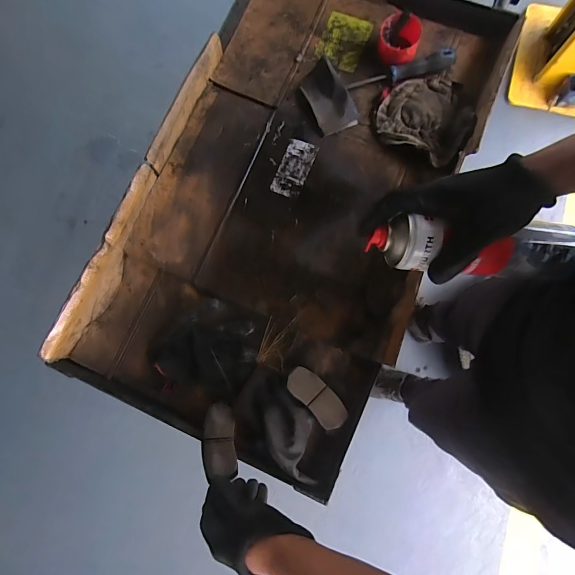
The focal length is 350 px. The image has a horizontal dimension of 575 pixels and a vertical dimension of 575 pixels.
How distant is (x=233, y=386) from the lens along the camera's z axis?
0.525 metres

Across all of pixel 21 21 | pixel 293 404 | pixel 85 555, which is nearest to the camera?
pixel 293 404

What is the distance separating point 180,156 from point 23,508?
146.7 cm

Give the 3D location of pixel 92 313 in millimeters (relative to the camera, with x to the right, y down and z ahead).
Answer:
(-311, 41, 557)

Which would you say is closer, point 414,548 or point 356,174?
point 356,174

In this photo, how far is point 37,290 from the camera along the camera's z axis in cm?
155.0

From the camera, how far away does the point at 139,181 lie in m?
0.546

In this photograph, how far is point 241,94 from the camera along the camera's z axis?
61.5 cm

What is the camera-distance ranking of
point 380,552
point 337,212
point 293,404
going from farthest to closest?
point 380,552
point 337,212
point 293,404

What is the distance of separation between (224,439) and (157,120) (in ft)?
5.261

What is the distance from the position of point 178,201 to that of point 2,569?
1523 mm

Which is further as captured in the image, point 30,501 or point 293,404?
point 30,501

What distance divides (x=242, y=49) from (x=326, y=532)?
1328 mm

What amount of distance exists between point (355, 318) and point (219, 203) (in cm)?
29.4

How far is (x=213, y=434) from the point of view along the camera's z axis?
489 mm

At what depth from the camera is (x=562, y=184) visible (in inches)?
12.34

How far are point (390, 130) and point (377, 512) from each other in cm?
118.7

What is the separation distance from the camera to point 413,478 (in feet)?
3.985

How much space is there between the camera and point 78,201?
1.402 meters

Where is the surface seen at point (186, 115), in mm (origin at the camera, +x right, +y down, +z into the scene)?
(-171, -290, 589)

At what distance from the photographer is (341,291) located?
545mm

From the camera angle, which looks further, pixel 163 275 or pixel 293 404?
pixel 163 275

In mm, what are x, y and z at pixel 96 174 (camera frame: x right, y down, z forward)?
(-792, -468, 1450)
